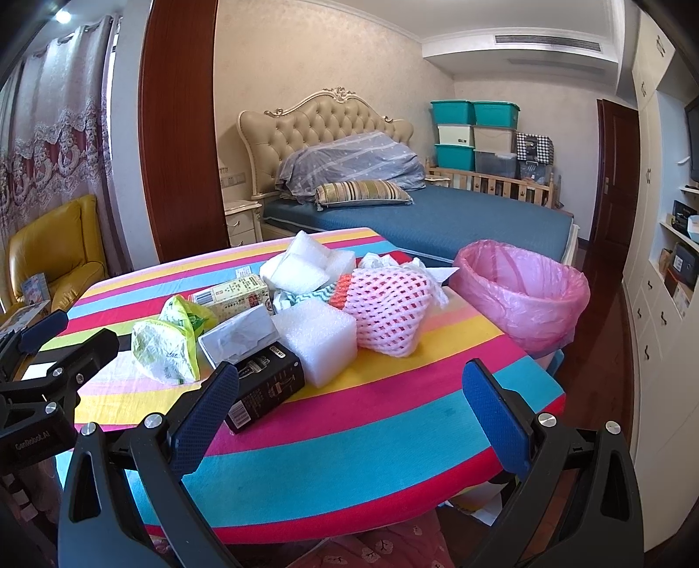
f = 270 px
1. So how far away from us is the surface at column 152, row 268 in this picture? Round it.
roughly 21 inches
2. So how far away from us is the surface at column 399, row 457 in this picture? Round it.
roughly 7 inches
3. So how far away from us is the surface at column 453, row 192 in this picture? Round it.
roughly 81 inches
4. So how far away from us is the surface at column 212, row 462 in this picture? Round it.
roughly 6 inches
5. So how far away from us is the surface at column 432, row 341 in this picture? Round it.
roughly 12 inches
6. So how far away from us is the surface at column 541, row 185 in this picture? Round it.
roughly 93 inches
